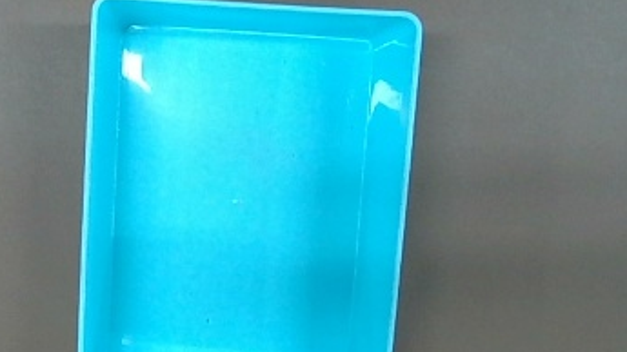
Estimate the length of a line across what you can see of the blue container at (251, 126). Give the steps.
Actual size ~ 24.6 cm
Edges: (84, 204), (402, 219)
Size in pixels = sqrt((402 - 84)**2 + (219 - 204)**2) = 318 px
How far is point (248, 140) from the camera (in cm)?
62.3
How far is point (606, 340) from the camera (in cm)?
65.2
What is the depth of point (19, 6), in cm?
60.5
